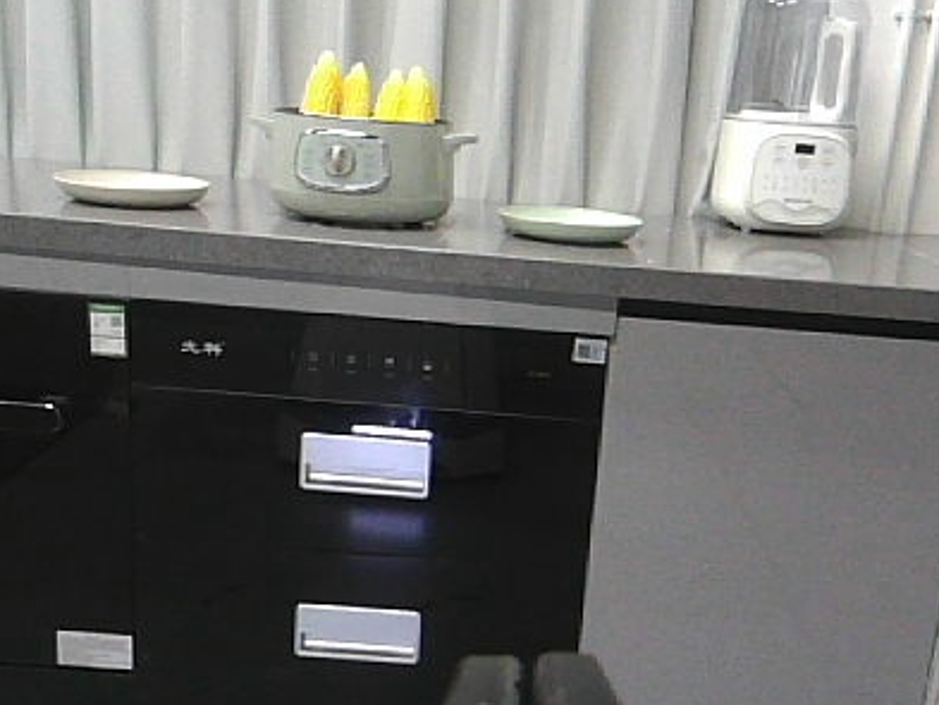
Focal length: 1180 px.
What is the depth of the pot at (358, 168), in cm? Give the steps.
Physical span ≈ 24.5 cm
Endpoints: (271, 160), (452, 178)
Apparent span = √((452 - 271)² + (178 - 160)²) = 182 px
Depth = focal length · physical span / apparent span = 1180 · 24.5 / 182 = 158.8 cm
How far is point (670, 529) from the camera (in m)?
1.499
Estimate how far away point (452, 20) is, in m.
1.904
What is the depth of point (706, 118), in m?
1.980
